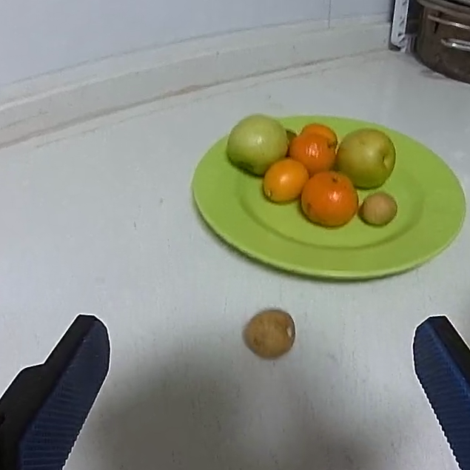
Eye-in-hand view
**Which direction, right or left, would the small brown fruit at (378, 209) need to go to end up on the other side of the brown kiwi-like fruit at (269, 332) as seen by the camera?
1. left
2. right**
1. left

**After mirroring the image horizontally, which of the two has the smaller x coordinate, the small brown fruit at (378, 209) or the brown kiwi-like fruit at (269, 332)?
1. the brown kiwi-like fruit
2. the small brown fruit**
2. the small brown fruit

